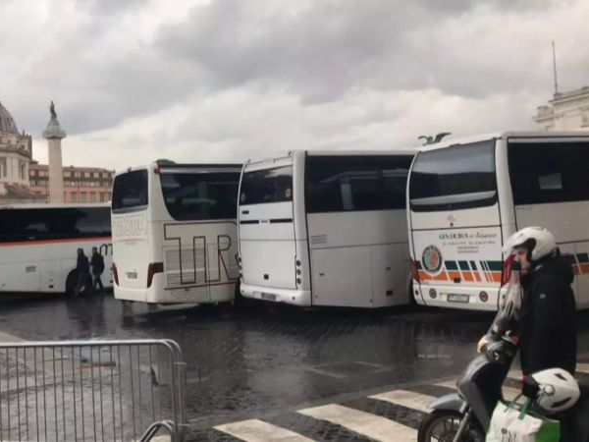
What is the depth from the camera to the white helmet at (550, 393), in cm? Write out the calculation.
Edges: (535, 401), (578, 383)
Physical size parallel to the image plane ~ 26.4 cm
Apparent size = sqrt((578 - 535)**2 + (401 - 383)**2) = 47 px
Focal length ~ 720 px
Distance from the camera = focal length * physical size / apparent size = 720 * 26.4 / 47 = 404.4 cm
